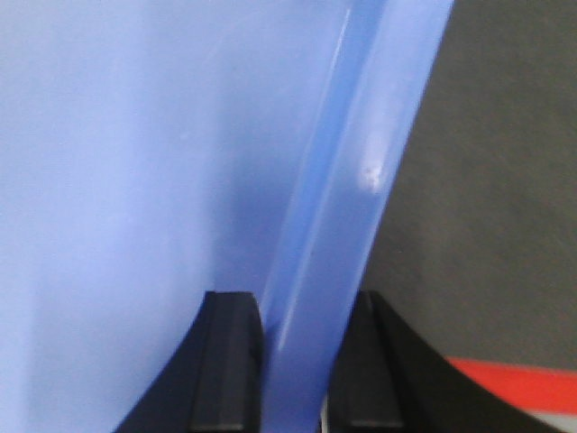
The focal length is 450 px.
> What is the distance between the surface at column 306, row 161 and the surface at column 19, row 345, measured point to point?
a) 11.5 cm
b) 19.5 cm
a
> Is the surface at column 19, row 345 located more distant from the camera compared to the surface at column 252, row 354?
a) No
b) Yes
b
> Find the depth of the surface at column 160, row 297.
a) 29.4 cm
b) 15.3 cm
b
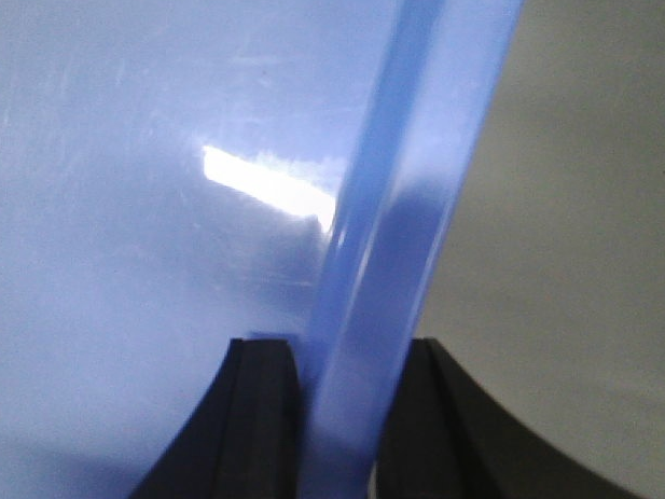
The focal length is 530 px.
> What is the distance between the surface at column 469, row 440 and the surface at column 260, row 490, measured point to point?
a) 4.1 cm
b) 2.9 cm
b
> Is the surface at column 260, row 490 located more distant from the camera compared to the surface at column 358, row 365?
a) No
b) Yes
a
> Find the depth of the surface at column 125, row 168.
a) 27.4 cm
b) 12.8 cm
b
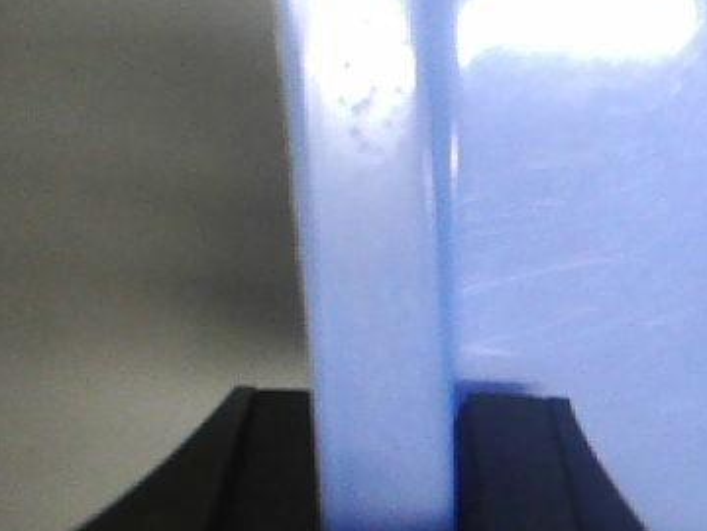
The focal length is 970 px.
> What is the distance between the surface at column 645, row 260 and the surface at column 664, row 183, measured point to point? Use centimetres.
1.1 cm
> Is the surface at column 645, row 260 located more distant from the camera compared to the surface at column 246, row 449?
a) Yes
b) No
a
> Find the depth of the surface at column 584, row 488.
a) 20.7 cm
b) 45.4 cm
c) 9.5 cm
c
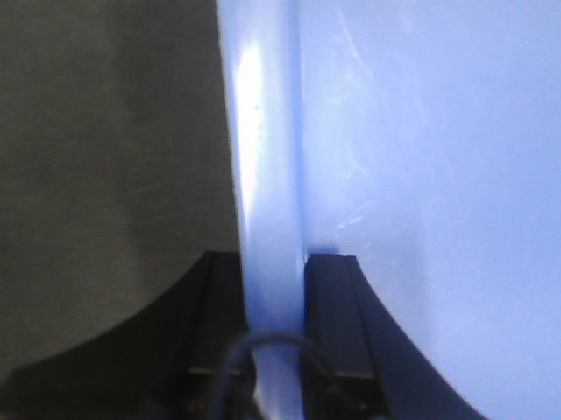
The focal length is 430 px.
> What is the distance between the surface at column 75, row 338 and the surface at column 275, row 372, measured point to point?
a) 7.2 cm
b) 48.2 cm
c) 25.6 cm
d) 13.5 cm
c
> Is the surface at column 275, row 372 located more distant from the camera compared to the surface at column 520, row 121?
a) Yes
b) No
b
> Find the depth of the surface at column 28, row 296.
a) 134.6 cm
b) 63.7 cm
c) 30.2 cm
c
